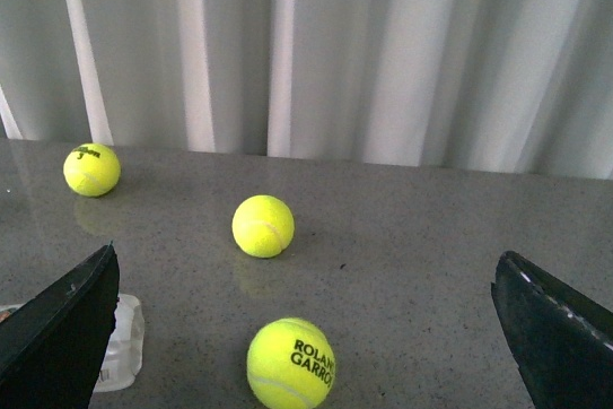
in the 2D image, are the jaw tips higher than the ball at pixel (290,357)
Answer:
yes
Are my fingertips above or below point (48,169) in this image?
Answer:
below
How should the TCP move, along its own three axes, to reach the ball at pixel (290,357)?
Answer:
11 mm to the right / 207 mm down / 126 mm forward
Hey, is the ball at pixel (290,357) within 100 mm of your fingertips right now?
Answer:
no
